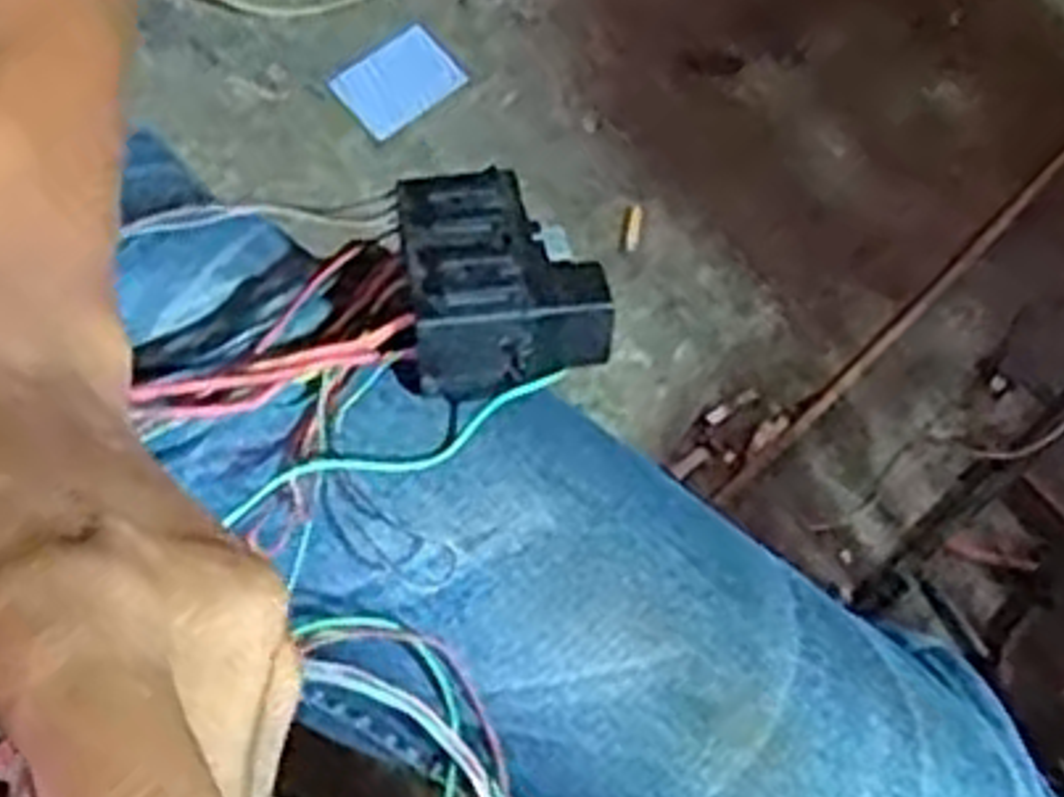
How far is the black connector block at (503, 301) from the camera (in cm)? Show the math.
Edges: (490, 167), (521, 388)
Actual span ≈ 6.9 cm
Span in pixels = √((521 − 490)² + (388 − 167)²) = 223 px
Focal length ≈ 1480 px
Distance = focal length × actual span / span in pixels = 1480 × 6.9 / 223 = 45.8 cm
